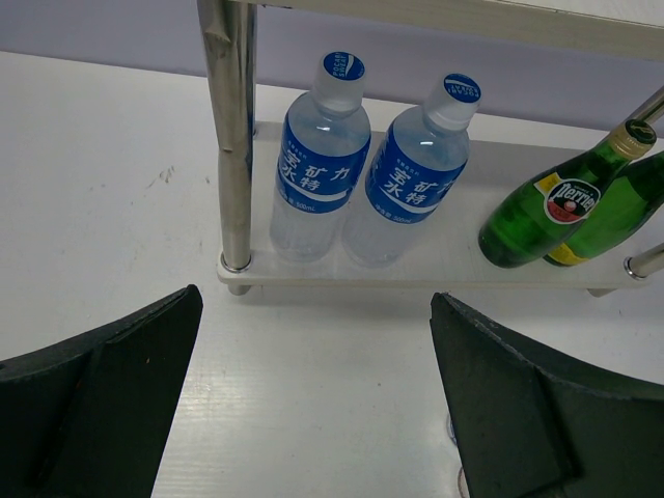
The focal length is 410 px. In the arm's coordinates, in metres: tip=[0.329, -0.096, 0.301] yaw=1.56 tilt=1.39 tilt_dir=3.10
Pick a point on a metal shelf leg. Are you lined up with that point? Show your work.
Metal shelf leg: at (226, 21)
Going straight down, the gripper lands at: (266, 408)
Offset right in the image ≈ -0.046 m
Offset up in the image ≈ 0.107 m
Image right, in the arm's axes = (cos(yaw), sin(yaw)) = (cos(1.56), sin(1.56)) = (0.011, 1.000)
Image up, in the arm's axes = (-sin(yaw), cos(yaw)) = (-1.000, 0.011)
Move = offset right * image right + offset up * image up = -0.046 * (0.011, 1.000) + 0.107 * (-1.000, 0.011) = (-0.108, -0.045) m
Target = tip + move = (0.329, -0.096) + (-0.108, -0.045) = (0.221, -0.141) m
Distance to move = sqrt((-0.108)^2 + (-0.045)^2) = 0.117 m
Lined up (within 0.02 m)? 0.117 >= 0.02, so no
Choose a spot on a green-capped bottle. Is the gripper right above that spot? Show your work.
Green-capped bottle: at (635, 196)
Going straight down, the gripper lands at: (266, 408)
Offset right in the image ≈ 0.297 m
Offset up in the image ≈ 0.162 m
Image right, in the arm's axes = (cos(yaw), sin(yaw)) = (cos(1.56), sin(1.56)) = (0.011, 1.000)
Image up, in the arm's axes = (-sin(yaw), cos(yaw)) = (-1.000, 0.011)
Move = offset right * image right + offset up * image up = 0.297 * (0.011, 1.000) + 0.162 * (-1.000, 0.011) = (-0.159, 0.299) m
Target = tip + move = (0.329, -0.096) + (-0.159, 0.299) = (0.170, 0.203) m
Distance to move = sqrt((-0.159)^2 + 0.299^2) = 0.339 m
Lined up (within 0.02 m)? 0.339 >= 0.02, so no
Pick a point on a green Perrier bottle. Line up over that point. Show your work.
Green Perrier bottle: at (547, 208)
Going straight down, the gripper lands at: (266, 408)
Offset right in the image ≈ 0.220 m
Offset up in the image ≈ 0.152 m
Image right, in the arm's axes = (cos(yaw), sin(yaw)) = (cos(1.56), sin(1.56)) = (0.011, 1.000)
Image up, in the arm's axes = (-sin(yaw), cos(yaw)) = (-1.000, 0.011)
Move = offset right * image right + offset up * image up = 0.220 * (0.011, 1.000) + 0.152 * (-1.000, 0.011) = (-0.150, 0.222) m
Target = tip + move = (0.329, -0.096) + (-0.150, 0.222) = (0.179, 0.126) m
Distance to move = sqrt((-0.150)^2 + 0.222^2) = 0.268 m
Lined up to begin with (within 0.02 m)? 0.268 >= 0.02, so no
